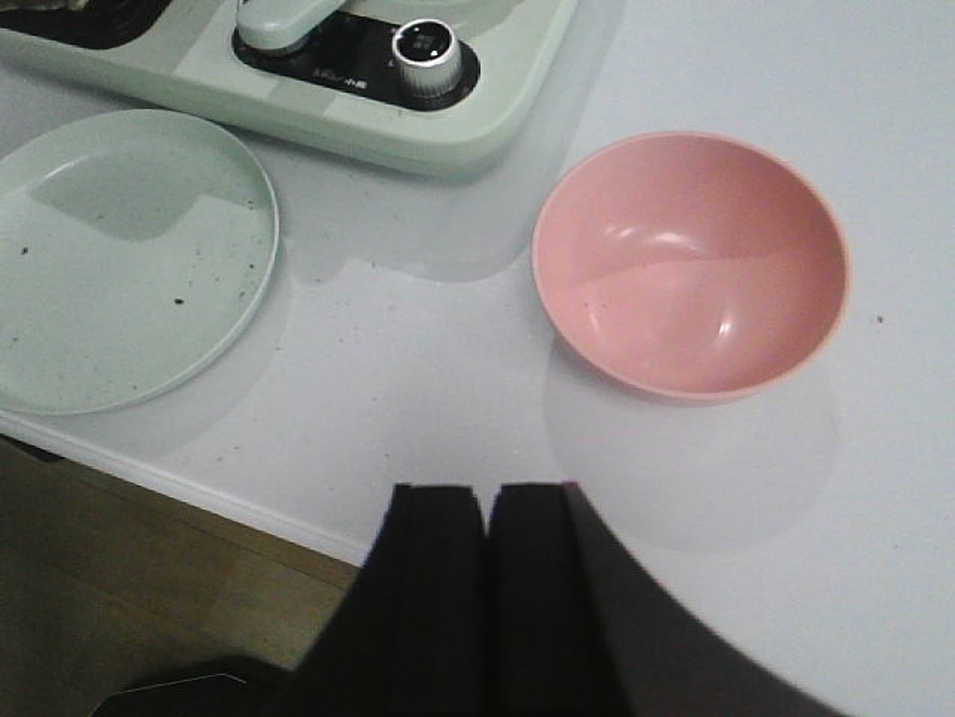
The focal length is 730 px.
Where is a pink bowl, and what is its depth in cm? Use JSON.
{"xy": [691, 262], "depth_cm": 37.3}
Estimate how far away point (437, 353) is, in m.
0.371
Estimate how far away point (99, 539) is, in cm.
112.8
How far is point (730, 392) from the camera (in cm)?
29.2
